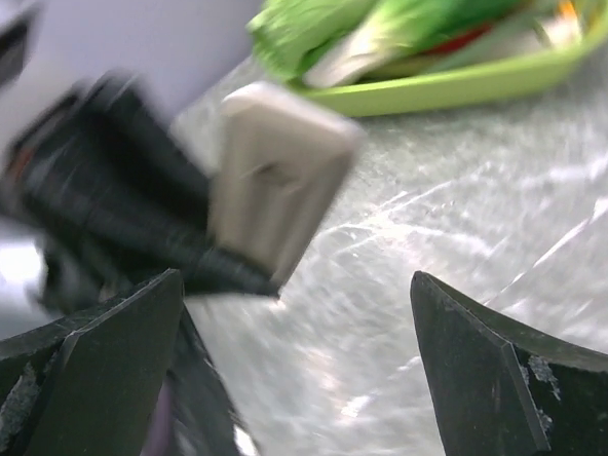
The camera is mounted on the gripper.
i need the depth for point <425, 119>
(a) 11.8 inches (b) 4.5 inches (c) 19.1 inches (d) 7.3 inches
(c)

Does point <416, 374> or point <130, 187> sit farther from the camera?
(a) point <130, 187> (b) point <416, 374>
(b)

Which is at a greater distance from the camera, point <210, 191> or point <495, 303>?
(a) point <495, 303> (b) point <210, 191>
(a)

I'd like the distance from the camera to point <424, 328>.
(a) 13.4 inches (b) 8.3 inches (c) 5.1 inches
(c)

distance from point <425, 119> to point <130, 187>?
(a) 15.0 inches (b) 7.6 inches
(a)

